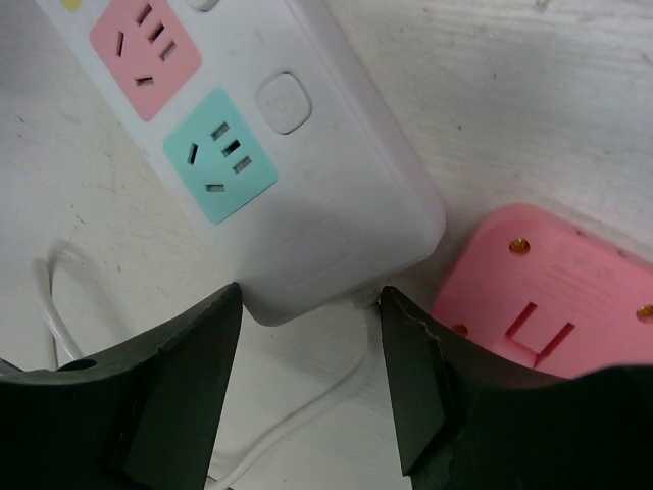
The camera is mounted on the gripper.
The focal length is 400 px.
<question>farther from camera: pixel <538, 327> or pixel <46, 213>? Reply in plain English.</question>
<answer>Farther: pixel <46, 213></answer>
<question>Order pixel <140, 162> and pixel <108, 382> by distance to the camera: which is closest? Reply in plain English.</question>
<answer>Pixel <108, 382> sits closer.</answer>
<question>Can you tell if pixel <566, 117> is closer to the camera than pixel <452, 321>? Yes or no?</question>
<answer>yes</answer>
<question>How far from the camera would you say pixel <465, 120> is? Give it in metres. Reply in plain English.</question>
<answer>Its depth is about 0.127 m.</answer>
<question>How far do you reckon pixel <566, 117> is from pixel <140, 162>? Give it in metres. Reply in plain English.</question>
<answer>I'd say 0.172 m.</answer>
